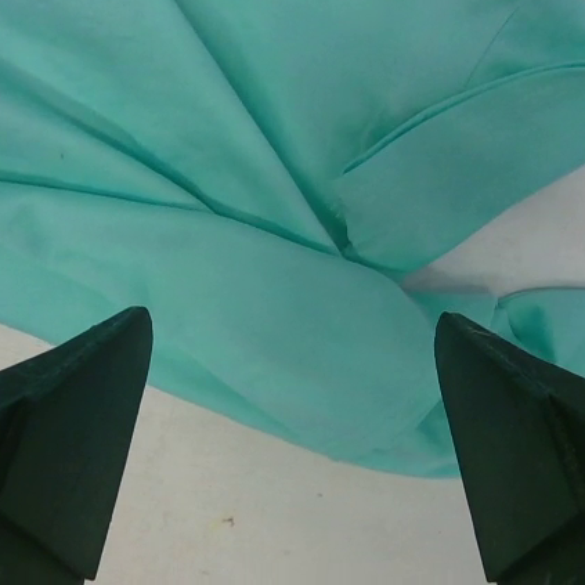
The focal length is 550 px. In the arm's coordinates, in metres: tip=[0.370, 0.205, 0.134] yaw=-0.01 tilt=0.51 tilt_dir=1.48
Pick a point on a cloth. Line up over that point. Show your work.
Cloth: pixel (230, 125)
Spot straight below the gripper: (285, 204)
Offset right in the image ~ -0.025 m
Offset up in the image ~ 0.036 m
Image right, in the arm's axes = (cos(yaw), sin(yaw)) = (cos(-0.01), sin(-0.01)) = (1.000, -0.010)
Image up, in the arm's axes = (-sin(yaw), cos(yaw)) = (0.010, 1.000)
Move = offset right * image right + offset up * image up = -0.025 * (1.000, -0.010) + 0.036 * (0.010, 1.000) = (-0.025, 0.036) m
Target = tip + move = (0.370, 0.205) + (-0.025, 0.036) = (0.345, 0.241) m
Length of the move = sqrt((-0.025)**2 + 0.036**2) = 0.044 m
Lined up before moving (within 0.02 m)? 0.044 >= 0.02, so no
